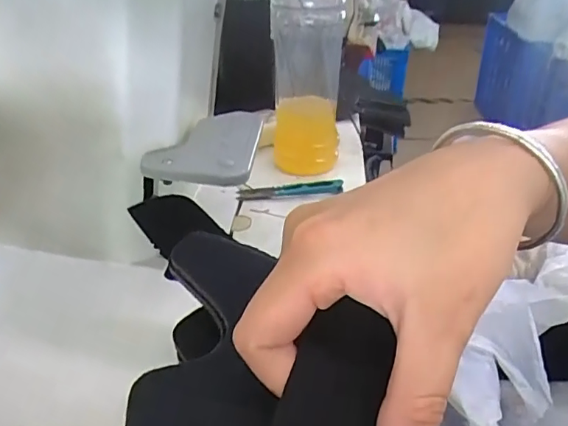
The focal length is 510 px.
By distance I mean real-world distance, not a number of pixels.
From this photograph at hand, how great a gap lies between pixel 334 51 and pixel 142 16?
25.7 centimetres

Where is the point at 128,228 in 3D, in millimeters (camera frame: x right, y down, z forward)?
(-110, 11, 367)

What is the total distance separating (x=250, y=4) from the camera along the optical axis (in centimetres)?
62.7

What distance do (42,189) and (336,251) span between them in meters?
0.251

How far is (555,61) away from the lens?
2267 mm

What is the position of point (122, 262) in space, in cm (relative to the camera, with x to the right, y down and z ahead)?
(-12.0, 3.6, 38.3)

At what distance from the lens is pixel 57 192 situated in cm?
33.8

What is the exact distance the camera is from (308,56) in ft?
1.783

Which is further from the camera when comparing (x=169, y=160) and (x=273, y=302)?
(x=169, y=160)

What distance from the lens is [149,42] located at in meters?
0.300

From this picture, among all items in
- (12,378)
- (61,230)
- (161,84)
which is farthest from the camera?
(61,230)

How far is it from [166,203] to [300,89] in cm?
32.5

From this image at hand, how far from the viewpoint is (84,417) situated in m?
0.271

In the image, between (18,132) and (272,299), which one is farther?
(18,132)

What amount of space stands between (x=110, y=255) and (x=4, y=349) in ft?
0.316

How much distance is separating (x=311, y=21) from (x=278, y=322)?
0.357 meters

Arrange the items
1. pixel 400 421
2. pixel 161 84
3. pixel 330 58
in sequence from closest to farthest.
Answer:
pixel 400 421
pixel 161 84
pixel 330 58

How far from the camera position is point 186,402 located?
185 millimetres

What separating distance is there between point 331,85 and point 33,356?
43.5 centimetres

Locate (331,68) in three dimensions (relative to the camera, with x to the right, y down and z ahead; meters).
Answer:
(0.052, -0.158, 0.561)

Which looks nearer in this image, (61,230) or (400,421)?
(400,421)

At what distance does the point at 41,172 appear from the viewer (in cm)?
33.0

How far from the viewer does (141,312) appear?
13.19 inches
